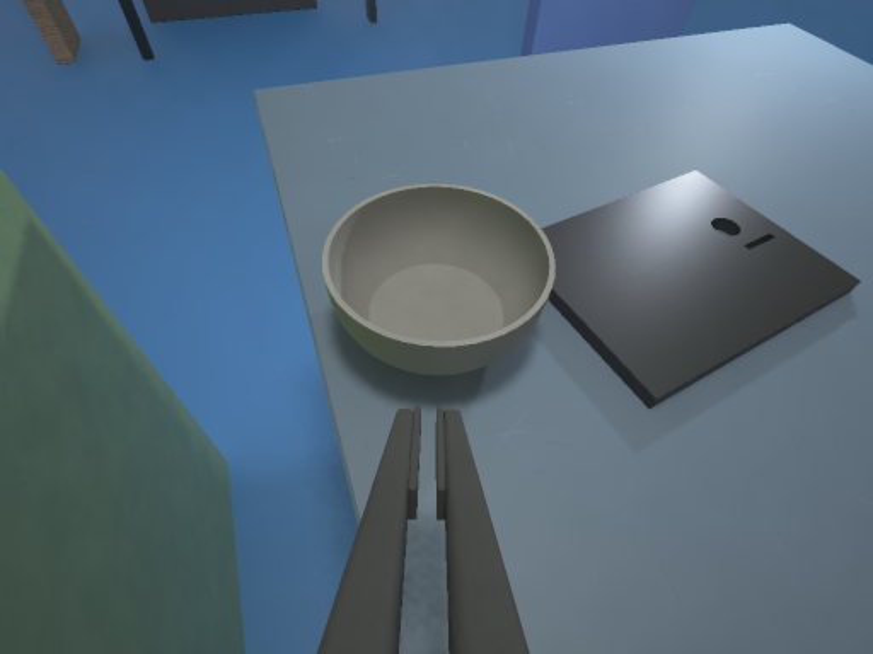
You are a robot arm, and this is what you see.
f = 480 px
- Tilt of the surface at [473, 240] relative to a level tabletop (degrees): 63 deg
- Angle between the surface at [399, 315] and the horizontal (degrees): 0 deg
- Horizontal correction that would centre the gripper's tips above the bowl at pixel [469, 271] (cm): 12.1 cm
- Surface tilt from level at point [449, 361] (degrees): 82 deg
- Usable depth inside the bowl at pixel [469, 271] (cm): 5.0 cm
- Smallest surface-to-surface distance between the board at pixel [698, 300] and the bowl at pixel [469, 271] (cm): 2.0 cm
